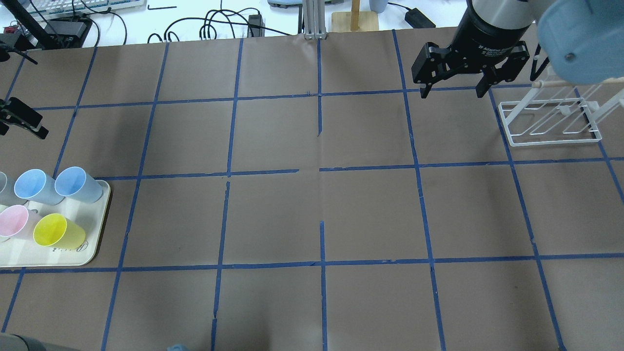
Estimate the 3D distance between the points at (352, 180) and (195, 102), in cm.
51.2
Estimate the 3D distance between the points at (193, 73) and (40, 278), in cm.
66.6
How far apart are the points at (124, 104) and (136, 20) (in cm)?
47.2
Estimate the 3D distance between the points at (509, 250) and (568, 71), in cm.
61.5
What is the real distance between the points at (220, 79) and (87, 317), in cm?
70.0
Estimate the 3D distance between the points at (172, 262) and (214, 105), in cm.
45.0
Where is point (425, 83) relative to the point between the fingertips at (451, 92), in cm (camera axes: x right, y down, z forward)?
-5.6, -0.4, -4.2
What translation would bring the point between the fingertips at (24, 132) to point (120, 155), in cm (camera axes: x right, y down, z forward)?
5.0, 3.2, 25.3
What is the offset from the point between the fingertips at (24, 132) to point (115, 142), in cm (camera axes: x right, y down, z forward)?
2.7, -0.6, 26.7
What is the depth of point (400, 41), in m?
1.045
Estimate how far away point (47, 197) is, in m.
0.841
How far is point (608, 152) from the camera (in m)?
0.863
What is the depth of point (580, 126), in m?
0.893
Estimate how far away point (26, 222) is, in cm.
78.8
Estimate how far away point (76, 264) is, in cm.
80.7
